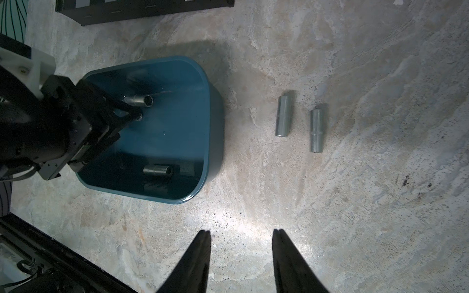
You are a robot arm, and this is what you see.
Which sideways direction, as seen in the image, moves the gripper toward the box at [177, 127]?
left

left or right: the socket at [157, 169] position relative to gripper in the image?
left

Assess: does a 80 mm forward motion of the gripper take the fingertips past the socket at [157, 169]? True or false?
false

